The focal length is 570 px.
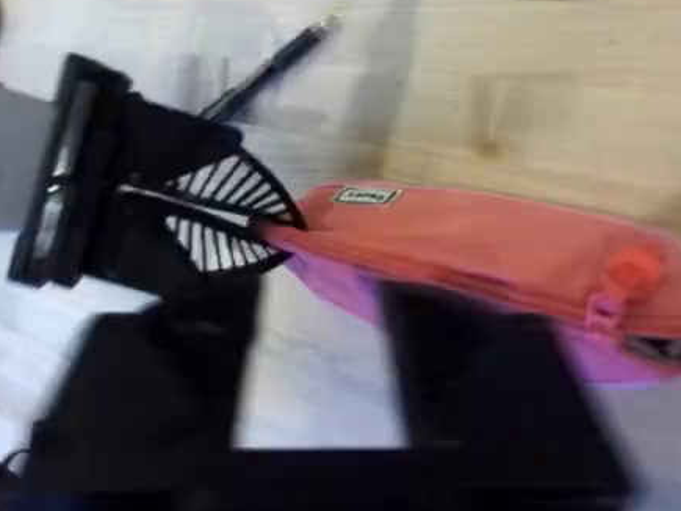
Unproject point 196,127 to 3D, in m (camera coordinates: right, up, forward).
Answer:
(-0.065, 0.057, 0.252)

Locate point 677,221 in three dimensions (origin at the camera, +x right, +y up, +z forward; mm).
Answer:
(165, 17, 289)

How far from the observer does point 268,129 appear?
0.396m

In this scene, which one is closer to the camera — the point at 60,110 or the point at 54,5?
the point at 60,110

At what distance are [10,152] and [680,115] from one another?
0.302 m

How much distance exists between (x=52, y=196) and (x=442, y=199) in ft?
0.598

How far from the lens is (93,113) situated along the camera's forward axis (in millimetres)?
232

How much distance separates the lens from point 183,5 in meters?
0.428

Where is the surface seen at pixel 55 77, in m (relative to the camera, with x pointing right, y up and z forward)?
(-0.256, 0.160, 0.498)

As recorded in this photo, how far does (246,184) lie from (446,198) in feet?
0.336

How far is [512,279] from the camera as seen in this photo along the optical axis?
0.237 metres

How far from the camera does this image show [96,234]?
0.247 m

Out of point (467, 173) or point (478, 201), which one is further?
point (467, 173)

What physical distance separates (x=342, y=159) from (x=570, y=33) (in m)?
0.148

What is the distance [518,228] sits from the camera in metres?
0.263

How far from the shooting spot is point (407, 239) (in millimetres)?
267

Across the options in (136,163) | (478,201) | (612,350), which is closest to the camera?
(612,350)

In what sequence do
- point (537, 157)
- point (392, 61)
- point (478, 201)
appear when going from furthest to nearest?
point (392, 61) > point (537, 157) > point (478, 201)

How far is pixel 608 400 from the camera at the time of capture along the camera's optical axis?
308mm

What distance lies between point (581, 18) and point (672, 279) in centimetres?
15.2

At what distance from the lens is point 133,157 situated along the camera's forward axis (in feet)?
0.812

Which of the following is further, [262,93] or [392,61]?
[262,93]

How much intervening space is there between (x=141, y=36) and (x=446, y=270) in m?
0.342
